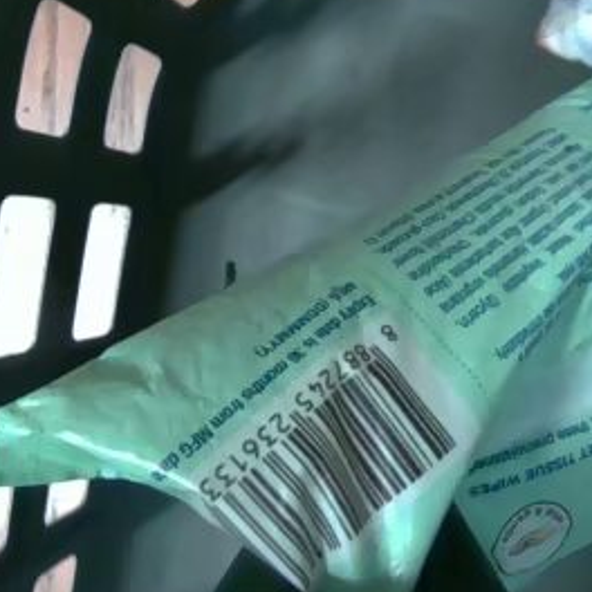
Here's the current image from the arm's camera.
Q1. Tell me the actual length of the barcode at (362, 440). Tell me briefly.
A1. The span of the barcode at (362, 440) along its longest direction is 2.2 cm.

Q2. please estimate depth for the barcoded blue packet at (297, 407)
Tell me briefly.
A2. The distance between the lens and the barcoded blue packet at (297, 407) is 7.1 cm.

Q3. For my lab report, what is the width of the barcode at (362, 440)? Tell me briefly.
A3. In reality, the barcode at (362, 440) is 1.3 cm wide.

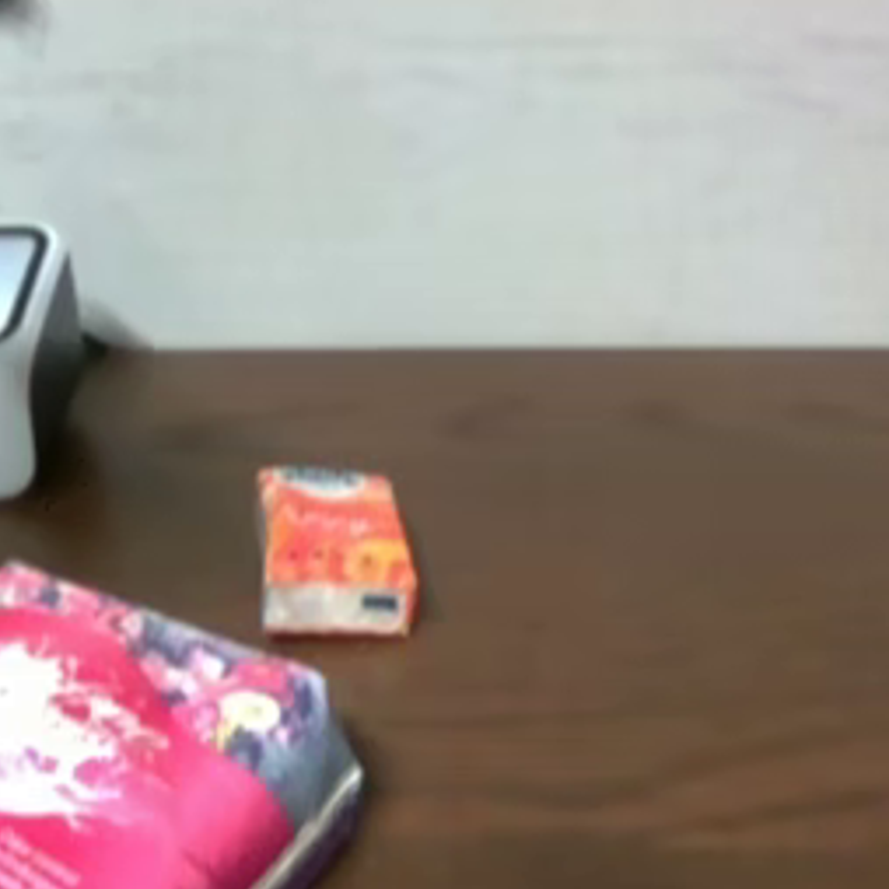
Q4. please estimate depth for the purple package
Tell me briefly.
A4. The distance between the lens and the purple package is 25.5 cm.

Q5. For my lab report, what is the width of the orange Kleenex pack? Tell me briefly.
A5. In reality, the orange Kleenex pack is 4.9 cm wide.

